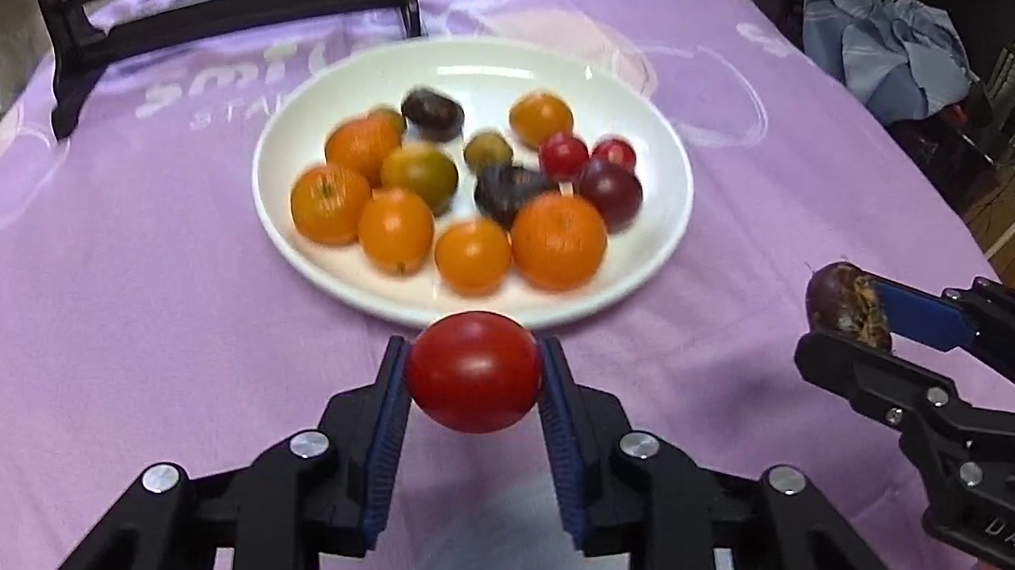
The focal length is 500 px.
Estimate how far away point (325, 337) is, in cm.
22.6
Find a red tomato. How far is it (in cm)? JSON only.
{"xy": [472, 374], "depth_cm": 10.1}
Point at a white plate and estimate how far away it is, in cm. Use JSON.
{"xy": [486, 76], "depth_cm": 36.2}
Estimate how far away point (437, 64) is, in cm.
36.3
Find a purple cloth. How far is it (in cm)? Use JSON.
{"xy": [105, 316], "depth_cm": 22.1}
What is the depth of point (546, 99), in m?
0.300
